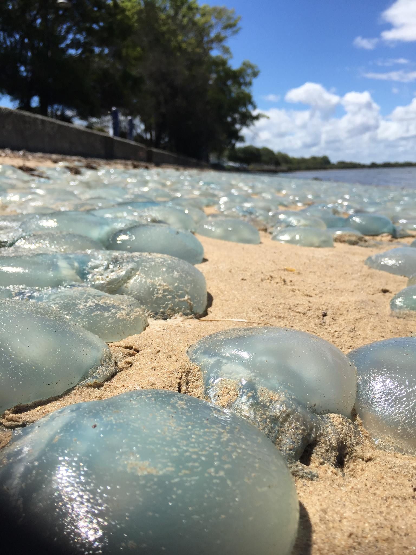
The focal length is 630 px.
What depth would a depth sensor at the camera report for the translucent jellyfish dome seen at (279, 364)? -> 53.2 cm
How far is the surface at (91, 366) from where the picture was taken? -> 54.8 cm
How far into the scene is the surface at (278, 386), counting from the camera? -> 52.0 cm
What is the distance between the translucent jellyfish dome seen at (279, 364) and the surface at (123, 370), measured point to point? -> 14.2 cm
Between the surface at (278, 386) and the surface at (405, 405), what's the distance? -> 10.5 cm
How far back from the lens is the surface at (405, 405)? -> 51.8 cm
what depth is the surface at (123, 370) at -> 56.9 cm
